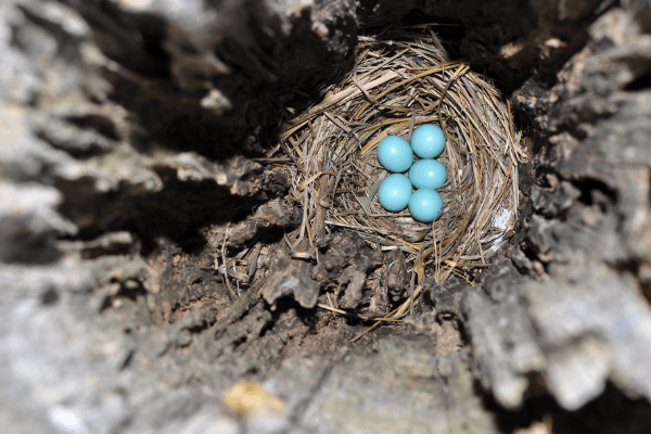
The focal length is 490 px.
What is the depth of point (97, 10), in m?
0.143
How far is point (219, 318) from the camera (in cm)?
19.5
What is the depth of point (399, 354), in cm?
18.8
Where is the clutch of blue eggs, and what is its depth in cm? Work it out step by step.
Pixel: (417, 173)
Edges: (412, 216), (418, 127)
Size in pixels = √((418 − 412)² + (216 − 127)²) = 89 px
Physical size ≈ 4.8 cm
Distance from the camera = focal length × physical size / size in pixels = 490 × 4.8 / 89 = 26.4 cm
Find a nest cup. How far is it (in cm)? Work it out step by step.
Pixel: (399, 107)
Edges: (336, 84), (499, 249)
Size in pixels = √((499 − 336)² + (249 − 84)²) = 232 px
Physical size ≈ 11.8 cm
Distance from the camera = focal length × physical size / size in pixels = 490 × 11.8 / 232 = 24.9 cm
